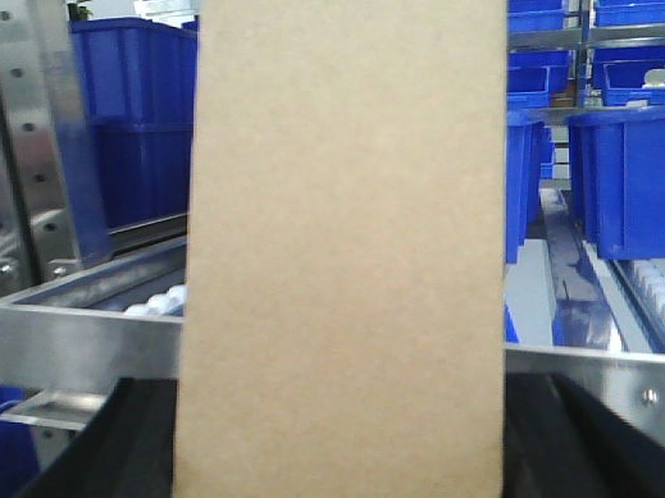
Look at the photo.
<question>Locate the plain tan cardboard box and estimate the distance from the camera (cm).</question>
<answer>346,214, 9.4 centimetres</answer>
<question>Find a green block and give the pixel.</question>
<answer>not in this picture</answer>
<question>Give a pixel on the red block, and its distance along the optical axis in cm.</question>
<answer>red block not visible</answer>
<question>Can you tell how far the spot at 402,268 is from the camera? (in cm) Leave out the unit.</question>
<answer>9.3</answer>
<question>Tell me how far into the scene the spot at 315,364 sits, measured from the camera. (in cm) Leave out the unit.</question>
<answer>9.4</answer>
